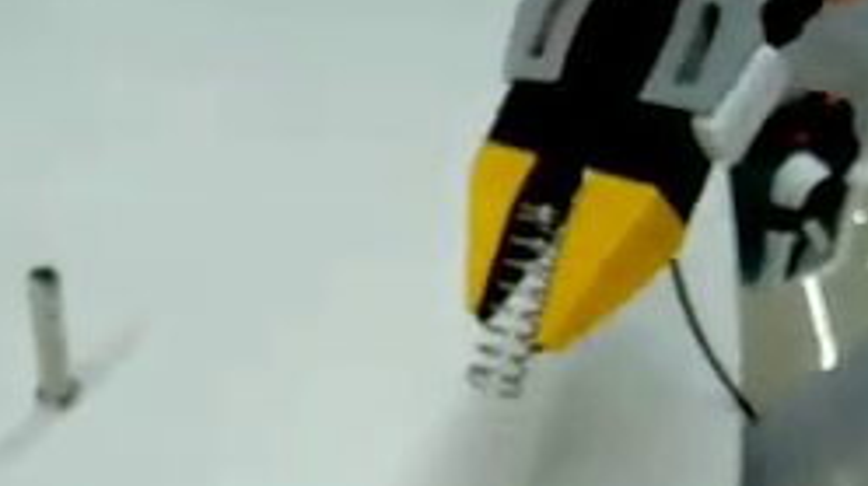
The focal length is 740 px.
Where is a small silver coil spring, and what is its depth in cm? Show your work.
Location: (533, 239)
Endpoints: (492, 392), (544, 207)
Apparent span = √((544 - 492)² + (392 - 207)²) = 192 px
Real span ≈ 5.2 cm
Depth = focal length × real span / apparent span = 740 × 5.2 / 192 = 20.0 cm
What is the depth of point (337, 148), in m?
0.47
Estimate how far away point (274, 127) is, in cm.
47.9
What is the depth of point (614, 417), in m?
0.30
